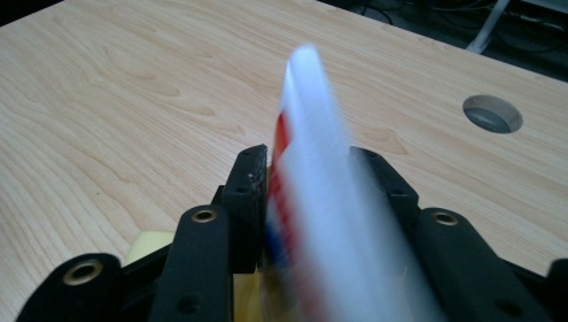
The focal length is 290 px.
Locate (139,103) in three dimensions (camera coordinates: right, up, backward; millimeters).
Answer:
(-141, 56, -285)

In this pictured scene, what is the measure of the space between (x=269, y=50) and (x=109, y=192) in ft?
0.722

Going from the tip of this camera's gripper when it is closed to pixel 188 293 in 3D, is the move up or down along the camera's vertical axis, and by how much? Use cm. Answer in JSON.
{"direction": "down", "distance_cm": 1.6}

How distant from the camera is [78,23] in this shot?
37.9 cm

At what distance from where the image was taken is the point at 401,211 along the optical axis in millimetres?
76

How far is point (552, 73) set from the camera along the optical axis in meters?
1.289

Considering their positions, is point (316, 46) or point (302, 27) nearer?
point (316, 46)

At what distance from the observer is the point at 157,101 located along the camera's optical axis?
0.943ft

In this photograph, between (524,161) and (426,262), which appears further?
(524,161)

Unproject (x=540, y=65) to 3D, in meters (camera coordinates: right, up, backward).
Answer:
(1.175, 0.437, -1.323)

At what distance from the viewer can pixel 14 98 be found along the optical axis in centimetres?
29.6

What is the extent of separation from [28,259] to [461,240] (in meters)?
0.256

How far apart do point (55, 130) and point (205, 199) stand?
169 mm

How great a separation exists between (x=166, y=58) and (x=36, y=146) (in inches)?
6.04

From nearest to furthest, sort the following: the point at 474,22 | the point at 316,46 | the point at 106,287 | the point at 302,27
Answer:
the point at 106,287 → the point at 316,46 → the point at 302,27 → the point at 474,22

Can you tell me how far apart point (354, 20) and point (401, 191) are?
345mm

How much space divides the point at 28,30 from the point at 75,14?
5.9 cm

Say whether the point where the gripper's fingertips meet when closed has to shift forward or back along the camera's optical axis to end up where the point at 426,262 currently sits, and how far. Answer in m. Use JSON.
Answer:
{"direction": "back", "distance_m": 0.049}

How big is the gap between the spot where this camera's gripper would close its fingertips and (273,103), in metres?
0.179

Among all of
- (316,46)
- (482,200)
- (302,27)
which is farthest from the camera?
(302,27)

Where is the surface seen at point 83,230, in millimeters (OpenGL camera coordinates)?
(-144, -50, -208)

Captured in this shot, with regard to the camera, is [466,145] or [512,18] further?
[512,18]

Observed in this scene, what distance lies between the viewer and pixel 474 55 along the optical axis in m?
0.315

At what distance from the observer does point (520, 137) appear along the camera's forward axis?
0.247 m

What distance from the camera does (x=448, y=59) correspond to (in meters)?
0.313

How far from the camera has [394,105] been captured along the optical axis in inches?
10.78

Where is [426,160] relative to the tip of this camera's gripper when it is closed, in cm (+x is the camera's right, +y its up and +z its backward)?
(10.7, 0.7, -12.3)
